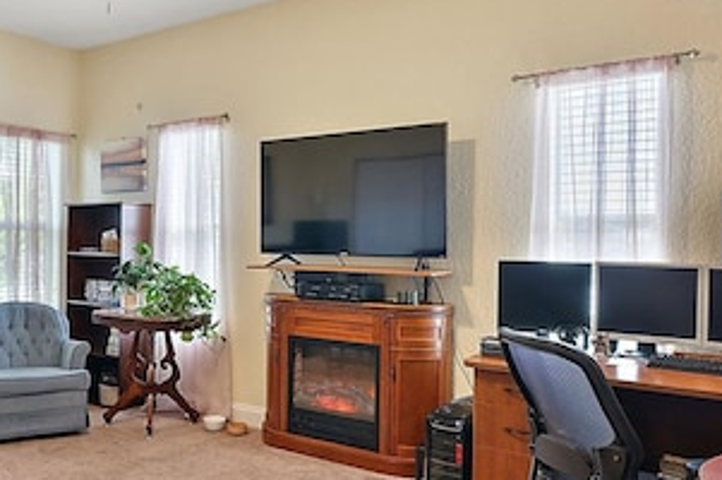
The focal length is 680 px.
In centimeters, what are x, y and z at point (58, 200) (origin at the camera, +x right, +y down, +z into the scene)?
(-249, -32, 524)

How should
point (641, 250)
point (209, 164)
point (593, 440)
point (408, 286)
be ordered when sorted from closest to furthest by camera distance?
point (593, 440) < point (641, 250) < point (408, 286) < point (209, 164)

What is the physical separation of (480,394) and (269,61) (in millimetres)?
2669

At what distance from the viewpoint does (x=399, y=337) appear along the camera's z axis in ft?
12.2

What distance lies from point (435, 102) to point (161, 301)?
216 cm

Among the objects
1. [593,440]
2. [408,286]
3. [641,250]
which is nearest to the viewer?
[593,440]

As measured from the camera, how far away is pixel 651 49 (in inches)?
135

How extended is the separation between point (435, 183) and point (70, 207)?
3032 mm

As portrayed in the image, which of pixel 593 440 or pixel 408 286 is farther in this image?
pixel 408 286

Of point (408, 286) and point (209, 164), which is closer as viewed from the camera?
point (408, 286)

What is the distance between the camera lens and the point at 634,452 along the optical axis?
6.57 feet

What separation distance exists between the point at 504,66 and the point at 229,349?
2547 mm

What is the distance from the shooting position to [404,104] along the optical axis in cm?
406

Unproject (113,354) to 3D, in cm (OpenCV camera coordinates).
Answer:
(-189, 87, 491)

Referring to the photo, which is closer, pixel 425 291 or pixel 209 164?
pixel 425 291

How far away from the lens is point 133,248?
491cm

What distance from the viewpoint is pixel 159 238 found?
16.2 feet

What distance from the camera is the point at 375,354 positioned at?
3824 millimetres

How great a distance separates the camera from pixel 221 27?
4717 millimetres

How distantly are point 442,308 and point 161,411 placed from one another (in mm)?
2329

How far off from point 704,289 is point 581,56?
1323 mm

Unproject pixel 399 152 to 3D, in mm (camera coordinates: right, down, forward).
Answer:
(189, -489, 3873)

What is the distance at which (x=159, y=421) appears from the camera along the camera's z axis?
4560 mm
